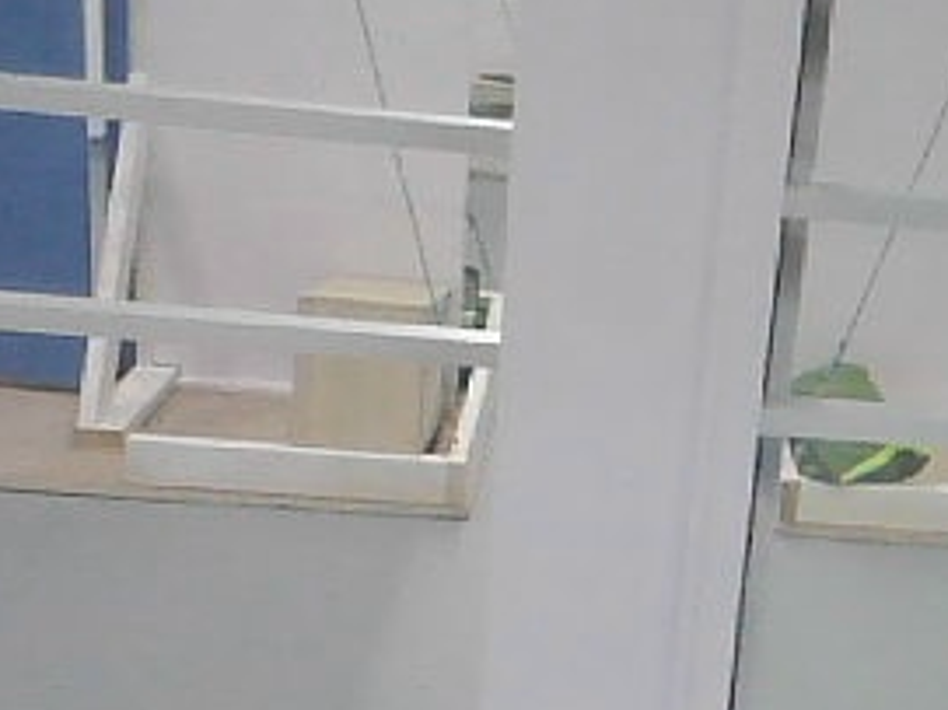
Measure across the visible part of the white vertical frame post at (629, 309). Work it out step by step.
Physical size: about 7.5 cm
Edge pixels: (508, 300), (770, 320)
Size in pixels = sqrt((770 - 508)^2 + (320 - 300)^2) = 263 px
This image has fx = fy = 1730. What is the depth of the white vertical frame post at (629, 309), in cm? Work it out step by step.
Distance = focal length * physical size / size in pixels = 1730 * 7.5 / 263 = 49.3 cm
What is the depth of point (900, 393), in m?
0.518
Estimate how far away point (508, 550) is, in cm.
51.8
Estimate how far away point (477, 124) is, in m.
0.510
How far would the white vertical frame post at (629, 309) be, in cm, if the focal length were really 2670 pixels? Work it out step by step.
Distance = focal length * physical size / size in pixels = 2670 * 7.5 / 263 = 76.1 cm
